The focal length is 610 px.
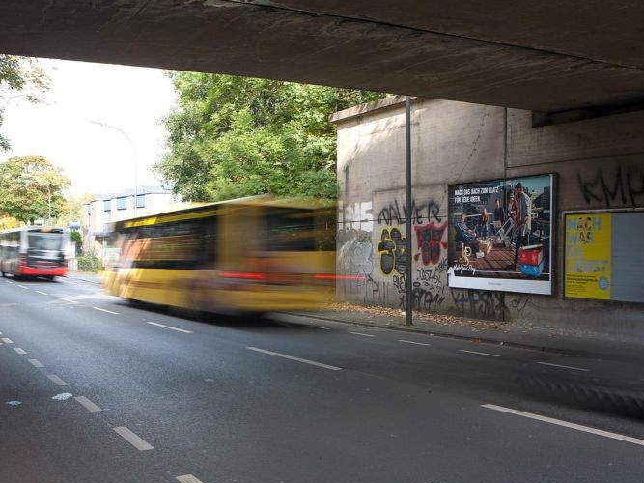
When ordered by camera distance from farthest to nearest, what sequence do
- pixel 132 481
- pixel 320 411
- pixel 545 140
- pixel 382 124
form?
pixel 382 124 → pixel 545 140 → pixel 320 411 → pixel 132 481

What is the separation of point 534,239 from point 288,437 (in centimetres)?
1028

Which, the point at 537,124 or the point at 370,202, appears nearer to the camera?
the point at 537,124

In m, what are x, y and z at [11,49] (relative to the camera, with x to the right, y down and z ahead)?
(-4.83, -2.98, 9.28)

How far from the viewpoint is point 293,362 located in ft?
32.2

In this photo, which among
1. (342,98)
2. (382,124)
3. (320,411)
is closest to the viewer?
(320,411)

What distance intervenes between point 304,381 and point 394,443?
2921 millimetres

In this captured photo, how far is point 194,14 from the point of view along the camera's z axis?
26.0 feet

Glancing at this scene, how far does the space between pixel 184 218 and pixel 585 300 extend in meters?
9.91

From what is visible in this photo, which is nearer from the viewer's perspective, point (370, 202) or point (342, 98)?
point (370, 202)

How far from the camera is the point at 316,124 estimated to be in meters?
24.5

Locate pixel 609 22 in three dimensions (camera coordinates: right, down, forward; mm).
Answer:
(3916, -2978, 8301)

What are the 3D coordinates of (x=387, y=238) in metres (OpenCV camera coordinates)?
(2.01, -0.10, 18.59)

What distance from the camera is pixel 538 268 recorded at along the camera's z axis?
14284 millimetres

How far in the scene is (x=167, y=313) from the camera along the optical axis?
1780 cm

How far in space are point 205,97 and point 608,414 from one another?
25860 mm

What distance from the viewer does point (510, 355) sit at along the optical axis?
35.3 feet

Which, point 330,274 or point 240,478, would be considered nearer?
point 240,478

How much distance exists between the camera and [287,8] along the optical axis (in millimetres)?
7698

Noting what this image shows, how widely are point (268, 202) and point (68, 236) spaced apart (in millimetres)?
24558

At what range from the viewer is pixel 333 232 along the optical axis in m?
21.3

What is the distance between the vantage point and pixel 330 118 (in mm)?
20690

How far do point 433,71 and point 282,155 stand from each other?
513 inches
